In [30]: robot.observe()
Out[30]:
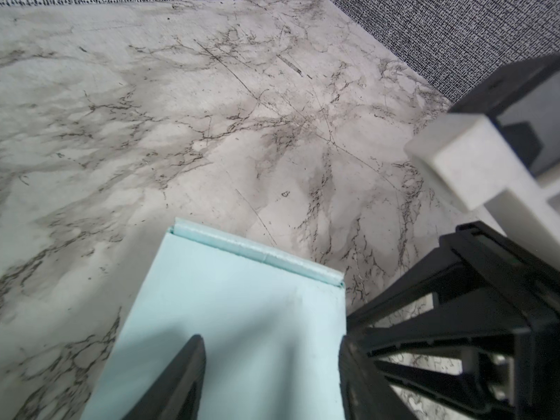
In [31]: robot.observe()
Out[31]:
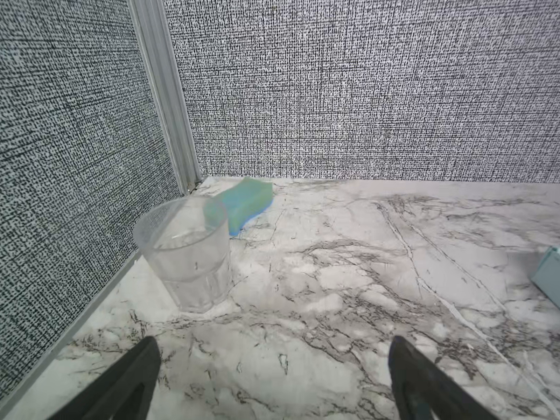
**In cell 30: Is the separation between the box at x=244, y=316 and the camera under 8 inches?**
yes

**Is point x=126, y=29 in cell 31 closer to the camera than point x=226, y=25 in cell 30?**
no

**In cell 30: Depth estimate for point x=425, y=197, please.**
approx. 11.1 inches

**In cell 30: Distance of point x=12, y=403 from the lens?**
approx. 3.8 inches

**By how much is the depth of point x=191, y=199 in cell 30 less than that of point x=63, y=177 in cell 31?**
4.2 inches

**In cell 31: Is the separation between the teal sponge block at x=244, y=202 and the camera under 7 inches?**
no

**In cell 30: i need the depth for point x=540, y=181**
approx. 3.3 inches

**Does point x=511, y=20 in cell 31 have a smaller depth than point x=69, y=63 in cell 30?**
no

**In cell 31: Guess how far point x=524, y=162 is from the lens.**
approx. 18.1 inches

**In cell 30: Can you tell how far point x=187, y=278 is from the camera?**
approx. 4.2 inches

